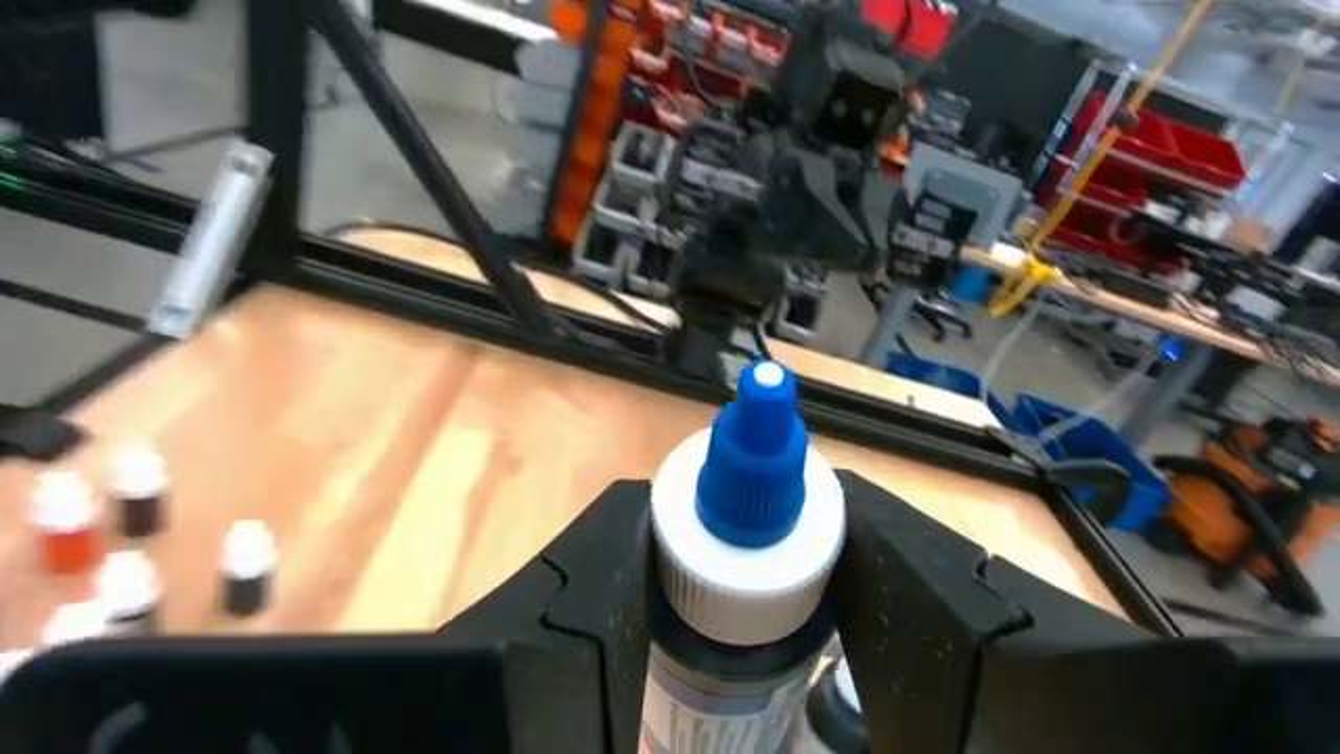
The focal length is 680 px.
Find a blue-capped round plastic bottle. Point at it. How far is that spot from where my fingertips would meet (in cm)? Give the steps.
Where the fingertips would meet: at (739, 496), depth: about 10.9 cm
Blue-capped round plastic bottle: at (746, 491), depth: about 8.1 cm
Forward = object depth - fingertip depth = 8.1 - 10.9 = -2.8 cm
Right of the fingertips: about -0.2 cm
Down from the fingertips: about -0.5 cm
Straight-line distance = sqrt(forward^2 + right^2 + down^2) = sqrt((-2.8)^2 + (-0.2)^2 + (-0.5)^2) = 2.9 cm
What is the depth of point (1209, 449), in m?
2.37
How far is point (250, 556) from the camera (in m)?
0.29
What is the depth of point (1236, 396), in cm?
354.1
